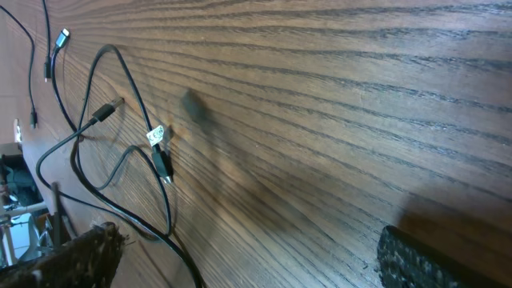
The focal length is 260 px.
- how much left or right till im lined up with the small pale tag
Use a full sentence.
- The lateral shift required before the jaws line up with the small pale tag is 3.0 in left.
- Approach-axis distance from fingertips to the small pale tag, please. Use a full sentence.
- For the fingertips to be even with the small pale tag, the arm must advance 4.5 in.
